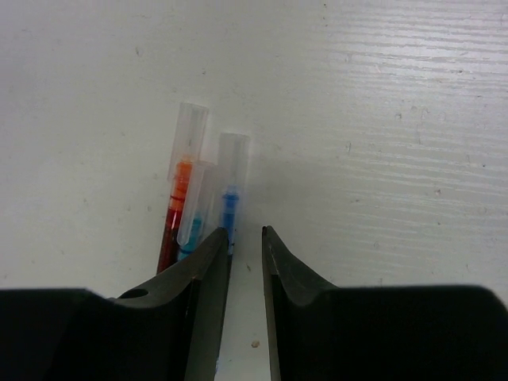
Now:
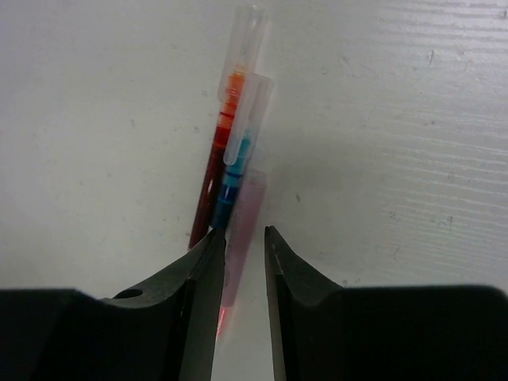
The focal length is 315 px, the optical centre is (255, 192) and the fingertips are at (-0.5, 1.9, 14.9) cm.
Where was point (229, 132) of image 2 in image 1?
[181, 215]
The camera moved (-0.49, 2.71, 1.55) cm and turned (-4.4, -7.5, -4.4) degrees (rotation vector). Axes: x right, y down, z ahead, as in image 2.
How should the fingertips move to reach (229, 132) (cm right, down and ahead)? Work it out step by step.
Match in image 1: (181, 215)
Lens distortion: small
Without the rotation = (181, 215) rotated by (4.4, 7.5, 4.4) degrees = (223, 186)
Parallax in y = 186 − 132 = 54 px
Pixels from centre = 186 − 192 = -6 px
Depth = (focal length × move down − pixels from centre × move ahead) ÷ parallax = (315 × 2.71 − (-6) × 1.55) ÷ 54 = (853.65 − (-9.3)) ÷ 54 = 862.95 ÷ 54 = 16.0 cm
Right of the camera = (x − centre x) × depth ÷ focal length = (229 − 255) × 16.0 ÷ 315 = -1.3 cm
Down from the camera = (y − centre y) × depth ÷ focal length = (132 − 192) × 16.0 ÷ 315 = -3.0 cm
From the fingertips = (right, down, depth) − fingertips = (-1.3, -3.0, 16.0) − (-0.5, 1.9, 14.9) = (-0.8, -4.9, 1.1) cm
Between the fingers? no
